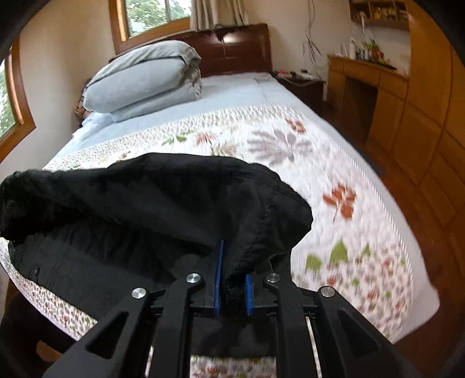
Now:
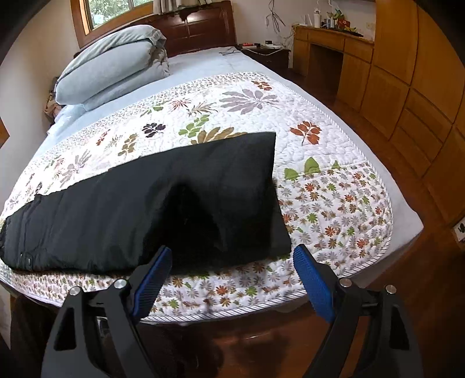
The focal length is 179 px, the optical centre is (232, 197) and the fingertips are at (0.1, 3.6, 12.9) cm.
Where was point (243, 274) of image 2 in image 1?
[236, 362]
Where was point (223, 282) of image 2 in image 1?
[215, 364]
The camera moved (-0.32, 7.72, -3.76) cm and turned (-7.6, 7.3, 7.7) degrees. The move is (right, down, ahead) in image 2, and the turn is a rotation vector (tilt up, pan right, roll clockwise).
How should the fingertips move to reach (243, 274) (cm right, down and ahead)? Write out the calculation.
Match in image 1: (236, 362)
Lens distortion: too large to triangulate
Depth by eye ≈ 20.4 cm
Right of the camera ≈ 1.4 cm
Down from the camera ≈ 9.4 cm
From the fingertips = (right, down, depth) − fingertips = (1.4, 9.4, 20.4) − (0.1, 3.6, 12.9) = (1.3, 5.8, 7.5) cm
If I closed now, would that point be between the fingertips? no
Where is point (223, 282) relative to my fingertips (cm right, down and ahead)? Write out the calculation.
Match in image 1: (215, 364)
Lens distortion: too large to triangulate
Depth by eye ≈ 20.1 cm
Right of the camera ≈ -1.1 cm
Down from the camera ≈ 10.3 cm
From the fingertips = (right, down, depth) − fingertips = (-1.1, 10.3, 20.1) − (0.1, 3.6, 12.9) = (-1.2, 6.7, 7.2) cm
If I closed now, would that point be between the fingertips? no
